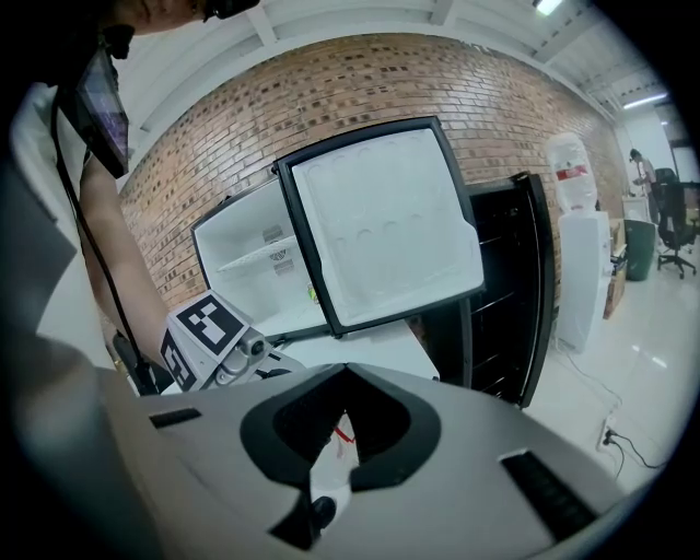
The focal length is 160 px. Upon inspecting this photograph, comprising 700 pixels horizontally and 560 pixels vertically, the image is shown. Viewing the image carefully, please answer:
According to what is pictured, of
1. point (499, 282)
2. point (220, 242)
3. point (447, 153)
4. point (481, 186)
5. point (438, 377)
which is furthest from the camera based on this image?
point (220, 242)

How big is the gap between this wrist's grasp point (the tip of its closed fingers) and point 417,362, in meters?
0.228

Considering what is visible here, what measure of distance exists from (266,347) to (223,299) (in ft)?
0.240

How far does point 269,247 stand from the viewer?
0.471 m

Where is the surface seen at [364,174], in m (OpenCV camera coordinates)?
(0.034, -0.229, 0.329)

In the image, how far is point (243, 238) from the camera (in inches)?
24.66

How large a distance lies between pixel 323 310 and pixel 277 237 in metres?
0.406

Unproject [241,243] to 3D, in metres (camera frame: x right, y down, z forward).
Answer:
(-0.467, -0.147, 0.629)

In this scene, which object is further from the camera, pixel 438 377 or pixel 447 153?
pixel 447 153

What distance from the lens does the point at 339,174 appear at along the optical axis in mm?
333

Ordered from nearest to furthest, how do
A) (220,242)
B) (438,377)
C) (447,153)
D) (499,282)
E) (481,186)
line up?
(438,377)
(447,153)
(481,186)
(499,282)
(220,242)

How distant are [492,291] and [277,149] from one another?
1.128m

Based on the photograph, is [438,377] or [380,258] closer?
[438,377]

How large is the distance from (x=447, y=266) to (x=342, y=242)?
0.805 ft

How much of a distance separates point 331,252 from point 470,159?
95.2 cm

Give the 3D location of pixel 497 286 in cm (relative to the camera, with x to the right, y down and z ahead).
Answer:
(49.7, 2.9, 44.4)

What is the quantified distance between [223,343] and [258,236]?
0.622 meters

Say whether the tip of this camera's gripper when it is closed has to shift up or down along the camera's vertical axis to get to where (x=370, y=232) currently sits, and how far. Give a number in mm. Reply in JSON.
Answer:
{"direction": "up", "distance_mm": 152}

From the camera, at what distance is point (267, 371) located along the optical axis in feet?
0.510

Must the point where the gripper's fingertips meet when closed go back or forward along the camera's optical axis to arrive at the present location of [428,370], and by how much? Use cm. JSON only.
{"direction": "forward", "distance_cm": 13.1}

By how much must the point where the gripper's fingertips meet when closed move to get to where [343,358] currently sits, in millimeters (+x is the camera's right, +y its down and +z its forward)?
(-5, 131, 246)

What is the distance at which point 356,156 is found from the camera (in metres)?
0.323

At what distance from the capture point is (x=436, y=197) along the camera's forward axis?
321mm

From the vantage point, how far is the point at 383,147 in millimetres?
313

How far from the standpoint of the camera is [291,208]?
1.147 feet

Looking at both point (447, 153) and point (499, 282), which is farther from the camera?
point (499, 282)

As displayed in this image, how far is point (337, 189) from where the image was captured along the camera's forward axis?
0.340m
